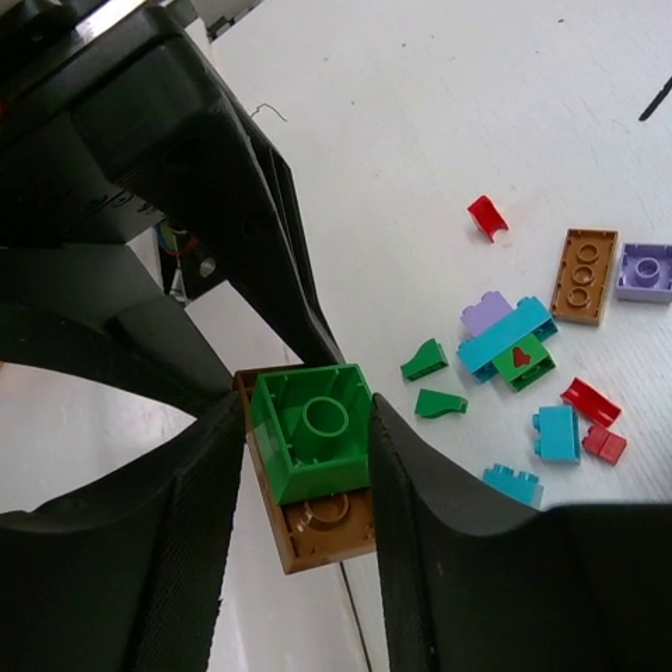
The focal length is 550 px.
From which side of the photo should a sideways-moving cover start so that the purple square stays visible longer than the green brick at (314, 427), left or right?
[1] left [2] right
Answer: 1
If you cut out the purple square and the brown brick at (331, 525) and pasted them in a row keeping their left-to-right order, which would be leftmost, the brown brick at (331, 525) or the purple square?
[1] the purple square [2] the brown brick
Answer: 2
Once the picture is rotated 180 degrees, which would have the smaller top-origin y pixel value, the purple square or the brown brick at (331, 525)?
[1] the brown brick [2] the purple square
Answer: 1
Does dragging the brown plate at (584, 273) leftward take it away from the middle of the image?
[1] yes [2] no
Answer: 2
Reading the picture upward from its lower edge, which comes last, the green brick at (314, 427) or the purple square?
[1] the purple square [2] the green brick
Answer: 1
From the camera's view, which side of the blue brick at (557, 430) faces away from the brown brick at (331, 525), right or left, so a sideways reach there won't hit the brown brick at (331, 525)?
[1] right [2] left
Answer: 1
